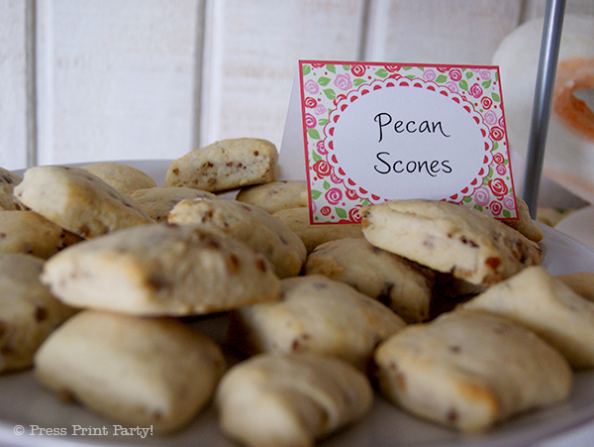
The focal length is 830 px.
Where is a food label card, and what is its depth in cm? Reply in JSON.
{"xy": [402, 138], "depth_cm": 35.7}
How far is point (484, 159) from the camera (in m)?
0.362
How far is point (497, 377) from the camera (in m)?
0.246
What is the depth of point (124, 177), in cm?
40.2
